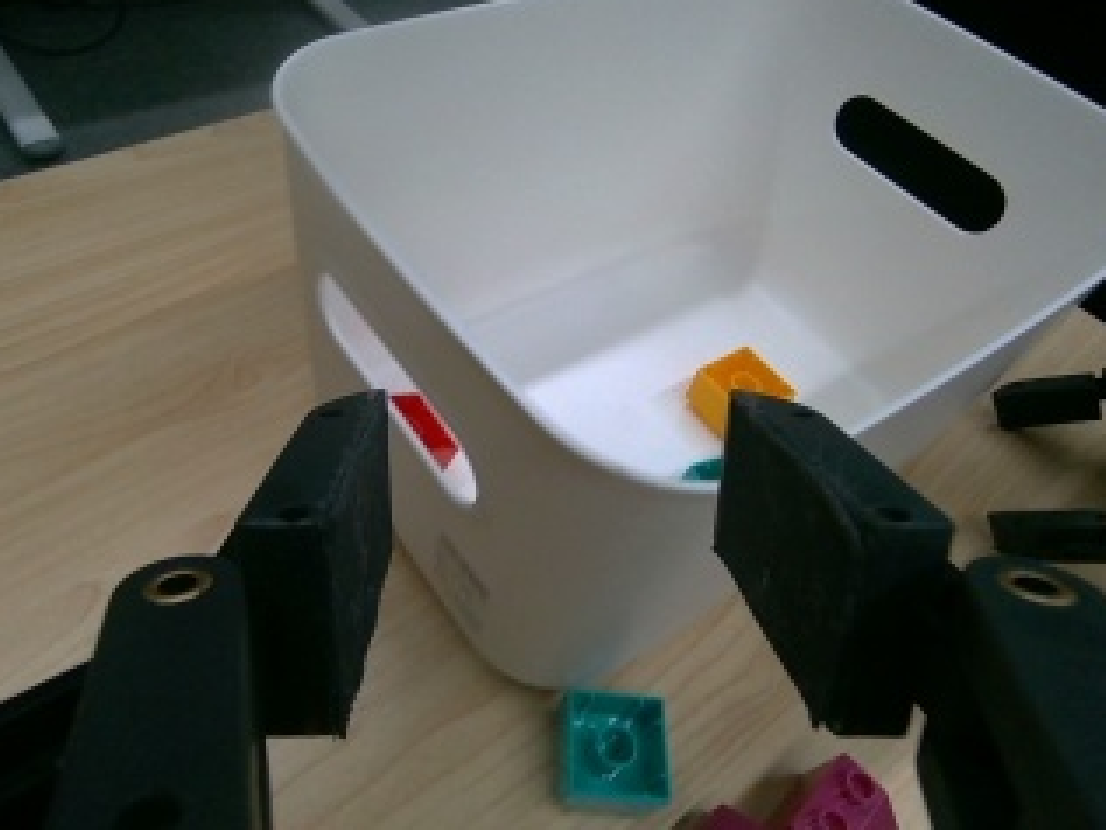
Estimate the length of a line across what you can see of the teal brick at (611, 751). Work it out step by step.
True size ≈ 3.4 cm
Edges: (558, 751), (666, 751)
Size in pixels = 666 - 558 = 108 px
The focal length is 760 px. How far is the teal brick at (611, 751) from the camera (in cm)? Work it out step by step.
Depth = focal length * true size / size in pixels = 760 * 3.4 / 108 = 23.9 cm
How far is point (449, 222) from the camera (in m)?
0.306
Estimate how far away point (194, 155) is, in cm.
41.7
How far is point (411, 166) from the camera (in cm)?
27.4
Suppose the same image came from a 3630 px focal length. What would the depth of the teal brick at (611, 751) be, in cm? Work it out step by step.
Depth = focal length * true size / size in pixels = 3630 * 3.4 / 108 = 114.3 cm
